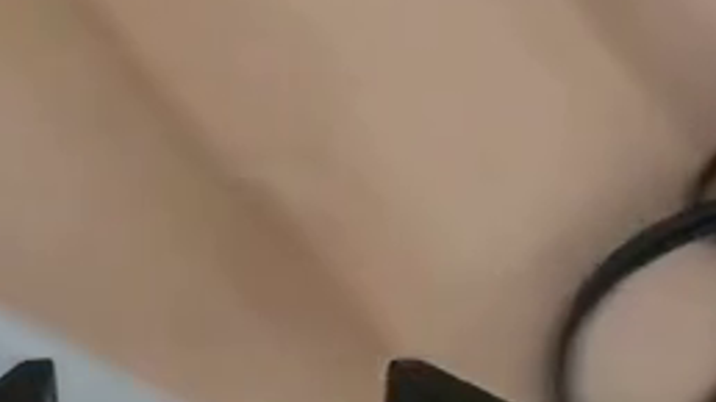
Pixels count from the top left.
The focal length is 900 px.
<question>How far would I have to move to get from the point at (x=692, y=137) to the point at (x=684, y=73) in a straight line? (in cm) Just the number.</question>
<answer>2.0</answer>
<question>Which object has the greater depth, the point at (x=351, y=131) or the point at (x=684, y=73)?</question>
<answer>point at (x=684, y=73)</answer>
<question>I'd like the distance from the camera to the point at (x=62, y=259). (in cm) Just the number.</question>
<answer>23.1</answer>
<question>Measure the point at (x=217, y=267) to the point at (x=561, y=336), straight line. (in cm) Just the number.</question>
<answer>10.5</answer>
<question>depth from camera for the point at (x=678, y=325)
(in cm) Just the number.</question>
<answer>29.7</answer>
